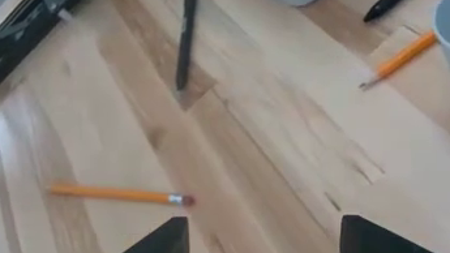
<question>Camera view: the orange pencil at (401, 56) left or right of the gripper?</question>
<answer>The lateral correction needed for the orange pencil at (401, 56) is to the right.</answer>
<question>Identify whether the end effector should move up or down in the wrist image to point at the black pen at (377, 9).</question>
<answer>From the wrist cam's viewpoint, getting the tool on the black pen at (377, 9) means going up.</answer>
<question>How far is the black pen at (377, 9) laterally from where the fingertips are? I need it in cm.</question>
<answer>Compared with the fingertips, the black pen at (377, 9) sits off to the side by 10.2 centimeters right.</answer>
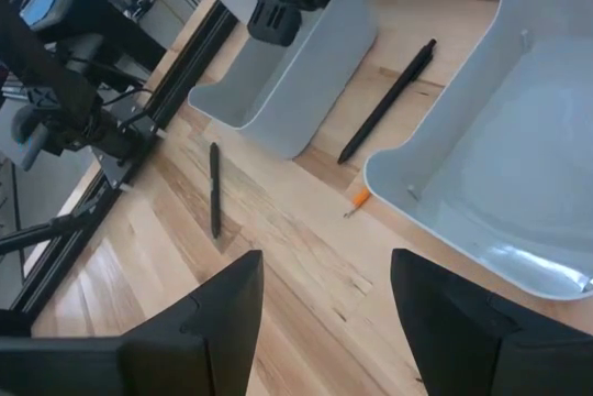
<question>Camera view: the orange pencil at (361, 197) left or right of the gripper?</question>
<answer>The lateral correction needed for the orange pencil at (361, 197) is to the right.</answer>
<question>Identify whether the end effector should move up or down in the wrist image to point at the black pen at (422, 59).</question>
<answer>From the wrist cam's viewpoint, getting the tool on the black pen at (422, 59) means going up.</answer>
<question>How far is the black pen at (422, 59) laterally from where the fingertips are? I need it in cm.</question>
<answer>Compared with the fingertips, the black pen at (422, 59) sits off to the side by 10.9 centimeters right.</answer>
